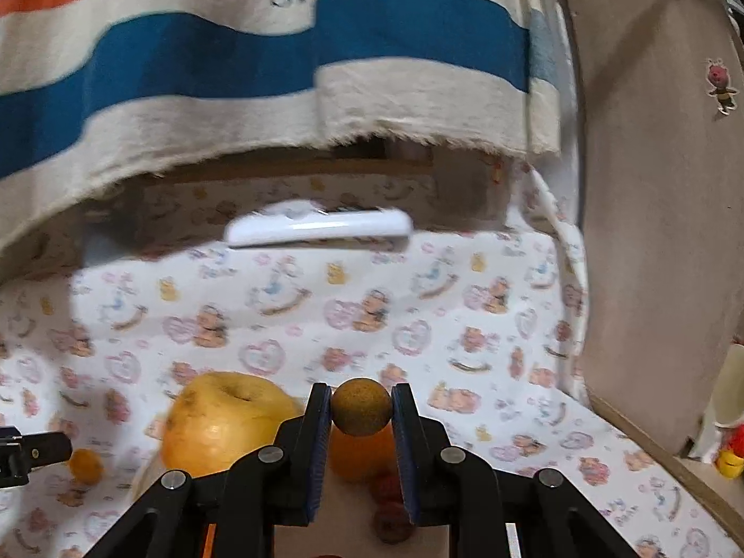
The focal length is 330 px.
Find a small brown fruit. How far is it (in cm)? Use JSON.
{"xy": [363, 407], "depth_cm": 11.4}
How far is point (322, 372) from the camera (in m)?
0.277
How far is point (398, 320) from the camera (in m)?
0.281
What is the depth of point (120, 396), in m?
0.232
